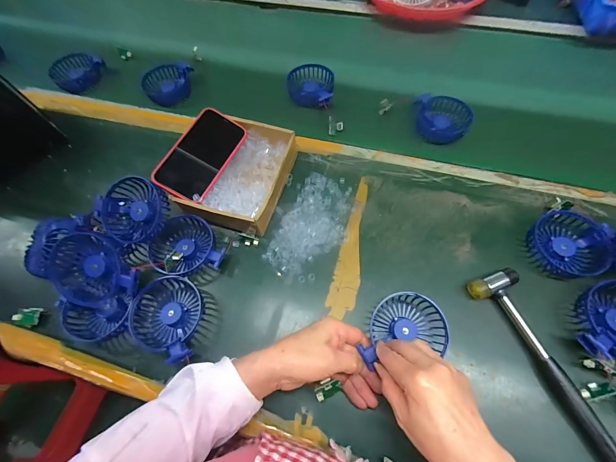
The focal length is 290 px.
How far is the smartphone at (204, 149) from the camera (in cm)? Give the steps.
Edges: (226, 116), (172, 195)
Actual span across the line of sight ≈ 14.7 cm
Span in the image = √((226 - 172)² + (195 - 116)²) = 96 px
Depth = focal length × actual span / span in the image = 290 × 14.7 / 96 = 44.4 cm
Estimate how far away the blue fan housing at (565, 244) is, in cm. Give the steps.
Edges: (525, 245), (615, 245)
Actual span across the line of sight ≈ 12.4 cm
Span in the image = 615 - 525 = 90 px
Depth = focal length × actual span / span in the image = 290 × 12.4 / 90 = 40.0 cm
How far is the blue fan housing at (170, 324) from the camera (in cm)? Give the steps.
Edges: (169, 276), (169, 363)
Actual span across the line of sight ≈ 11.8 cm
Span in the image = 363 - 276 = 87 px
Depth = focal length × actual span / span in the image = 290 × 11.8 / 87 = 39.3 cm
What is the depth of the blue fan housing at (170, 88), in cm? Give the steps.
Edges: (141, 85), (191, 85)
Actual span across the line of sight ≈ 10.2 cm
Span in the image = 191 - 141 = 50 px
Depth = focal length × actual span / span in the image = 290 × 10.2 / 50 = 59.2 cm
